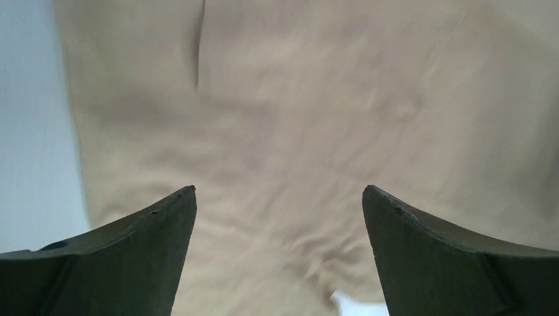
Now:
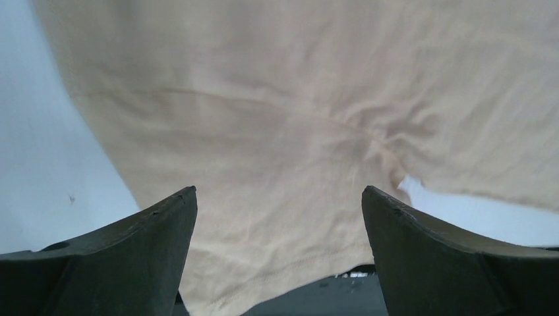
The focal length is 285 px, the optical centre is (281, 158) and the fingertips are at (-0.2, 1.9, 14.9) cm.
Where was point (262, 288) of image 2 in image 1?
out of view
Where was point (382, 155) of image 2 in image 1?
[319, 273]
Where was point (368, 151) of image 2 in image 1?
[308, 271]
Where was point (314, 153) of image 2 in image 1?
[267, 270]
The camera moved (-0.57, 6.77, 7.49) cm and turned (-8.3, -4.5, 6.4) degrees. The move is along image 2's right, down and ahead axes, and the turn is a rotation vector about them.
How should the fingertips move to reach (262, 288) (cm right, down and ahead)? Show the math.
Same point in image 1: out of view, so can't triangulate
Estimated depth ≈ 23.3 cm
Right of the camera = (x − centre x) × depth ÷ focal length = (262 − 281) × 23.3 ÷ 285 = -1.6 cm
Down from the camera = (y − centre y) × depth ÷ focal length = (288 − 158) × 23.3 ÷ 285 = 10.6 cm
Offset = (right, down, depth) − fingertips = (-1.6, 10.6, 23.3) − (-0.2, 1.9, 14.9) = (-1.4, 8.7, 8.4) cm
If I closed now, would that point be between the fingertips? no
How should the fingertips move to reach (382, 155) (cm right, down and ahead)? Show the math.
Same point in image 1: (319, 273)
Lens distortion: small
With the camera's turn undone = (319, 273) rotated by (8.3, 4.5, -6.4) degrees = (350, 223)
Shift in y = 223 − 155 = 68 px
Pixels from centre = 223 − 158 = 65 px
Depth = (focal length × move down − pixels from centre × move ahead) ÷ shift = (285 × 6.77 − 65 × 7.49) ÷ 68 = (1929.45 − 486.85) ÷ 68 = 1442.6 ÷ 68 = 21.2 cm
Right of the camera = (x − centre x) × depth ÷ focal length = (382 − 281) × 21.2 ÷ 285 = 7.5 cm
Down from the camera = (y − centre y) × depth ÷ focal length = (155 − 158) × 21.2 ÷ 285 = -0.2 cm
Offset = (right, down, depth) − fingertips = (7.5, -0.2, 21.2) − (-0.2, 1.9, 14.9) = (7.7, -2.1, 6.3) cm
If I closed now, would that point be between the fingertips? no
